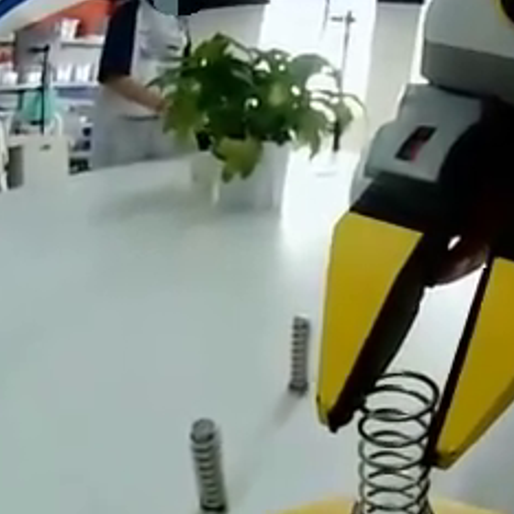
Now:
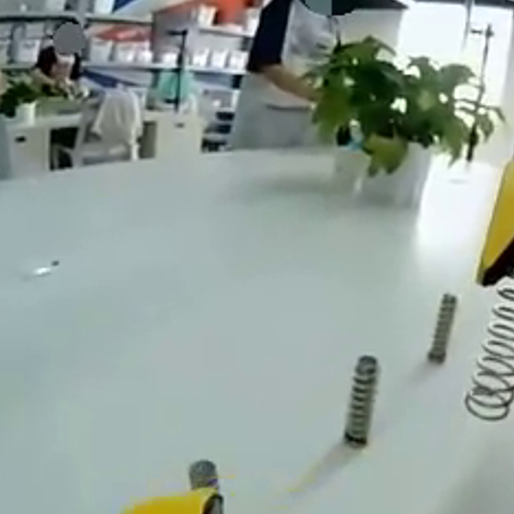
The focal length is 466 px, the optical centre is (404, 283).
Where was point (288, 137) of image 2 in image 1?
[144, 149]
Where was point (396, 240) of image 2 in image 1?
[259, 248]
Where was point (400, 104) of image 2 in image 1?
[252, 102]
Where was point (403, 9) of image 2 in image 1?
[264, 3]
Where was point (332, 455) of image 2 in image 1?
out of view
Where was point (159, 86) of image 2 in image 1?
[24, 108]
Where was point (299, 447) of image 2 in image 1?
out of view
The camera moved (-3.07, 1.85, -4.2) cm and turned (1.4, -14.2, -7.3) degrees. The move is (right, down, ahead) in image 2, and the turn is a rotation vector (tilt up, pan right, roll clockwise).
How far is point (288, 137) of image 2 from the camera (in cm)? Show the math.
Same point in image 1: (144, 149)
Lens distortion: too large to triangulate
Depth ≈ 154.1 cm
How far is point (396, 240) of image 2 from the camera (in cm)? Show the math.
Same point in image 1: (259, 248)
Lens distortion: too large to triangulate
Depth ≈ 68.2 cm
